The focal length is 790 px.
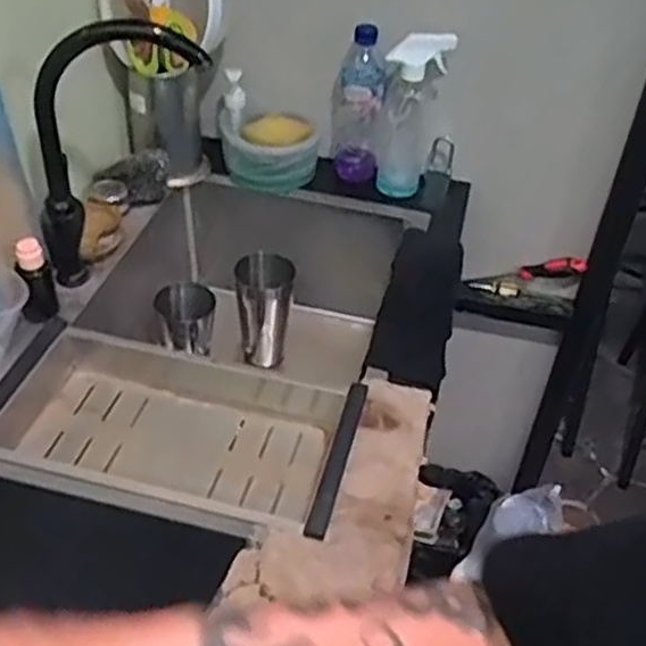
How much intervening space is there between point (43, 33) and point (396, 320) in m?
0.567

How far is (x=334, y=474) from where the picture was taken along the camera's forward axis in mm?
771

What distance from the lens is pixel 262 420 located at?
0.889 meters

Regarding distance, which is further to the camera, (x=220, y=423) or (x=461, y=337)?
(x=461, y=337)

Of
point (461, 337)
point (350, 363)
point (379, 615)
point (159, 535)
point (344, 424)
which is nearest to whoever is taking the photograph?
point (379, 615)

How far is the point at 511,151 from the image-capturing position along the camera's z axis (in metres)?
1.137

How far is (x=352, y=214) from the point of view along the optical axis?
1146mm

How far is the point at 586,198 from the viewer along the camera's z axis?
1169 millimetres

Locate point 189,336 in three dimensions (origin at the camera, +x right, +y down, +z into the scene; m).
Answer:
(-0.186, 0.018, 1.097)

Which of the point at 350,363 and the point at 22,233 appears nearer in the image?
the point at 22,233

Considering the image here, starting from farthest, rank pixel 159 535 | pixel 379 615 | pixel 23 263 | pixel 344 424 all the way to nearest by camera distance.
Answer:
pixel 23 263 → pixel 344 424 → pixel 159 535 → pixel 379 615

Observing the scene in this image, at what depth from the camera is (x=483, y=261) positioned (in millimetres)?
1411

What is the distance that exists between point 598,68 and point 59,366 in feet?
2.303

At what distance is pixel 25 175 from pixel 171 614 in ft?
2.156

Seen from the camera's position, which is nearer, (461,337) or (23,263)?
(23,263)

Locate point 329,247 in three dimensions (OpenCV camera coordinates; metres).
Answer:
(0.009, -0.113, 1.184)

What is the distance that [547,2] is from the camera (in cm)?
79.7

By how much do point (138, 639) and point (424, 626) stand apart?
0.148 meters

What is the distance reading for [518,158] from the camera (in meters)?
1.145

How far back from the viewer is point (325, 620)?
1.340ft

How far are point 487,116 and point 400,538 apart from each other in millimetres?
629

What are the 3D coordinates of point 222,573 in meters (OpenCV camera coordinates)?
(-0.090, 0.224, 0.702)

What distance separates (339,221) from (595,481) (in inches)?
54.75
